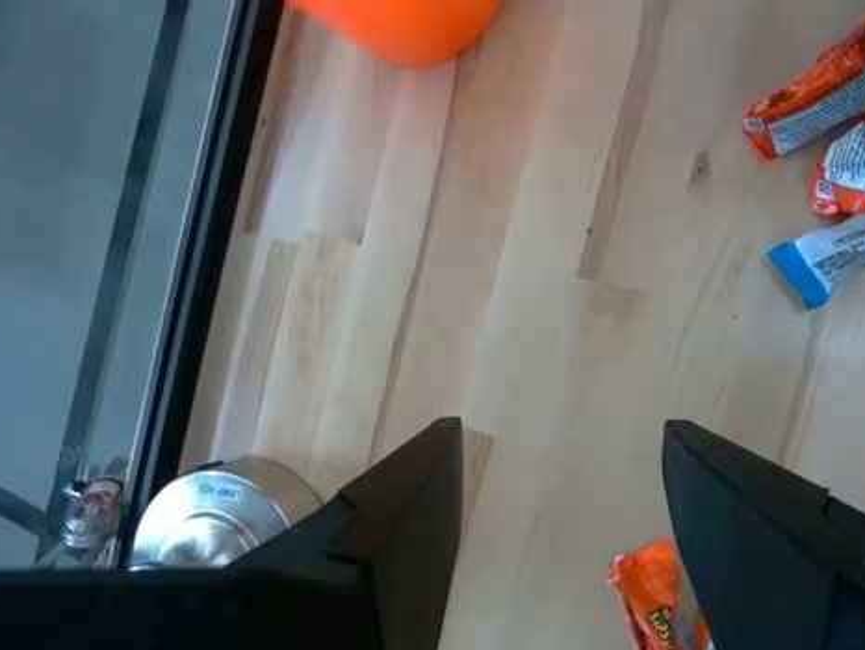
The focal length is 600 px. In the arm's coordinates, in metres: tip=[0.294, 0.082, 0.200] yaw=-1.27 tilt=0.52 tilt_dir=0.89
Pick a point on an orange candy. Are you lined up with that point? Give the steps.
Orange candy: pixel (656, 604)
Where the gripper would land: (655, 405)
Gap right in the picture ≈ 0.000 m
Gap up in the picture ≈ -0.093 m
Picture right, in the arm's axes = (cos(yaw), sin(yaw)) = (cos(-1.27), sin(-1.27)) = (0.296, -0.955)
Picture up, in the arm's axes = (-sin(yaw), cos(yaw)) = (0.955, 0.296)
Move = gap right × picture right + gap up × picture up = 0.000 × (0.296, -0.955) + (-0.093) × (0.955, 0.296) = (-0.089, -0.028) m
Goal = tip + move = (0.294, 0.082) + (-0.089, -0.028) = (0.205, 0.054) m
Distance to move = √((-0.089)² + (-0.028)²) = 0.093 m
Lined up (within 0.02 m)? 0.093 ≥ 0.02, so no
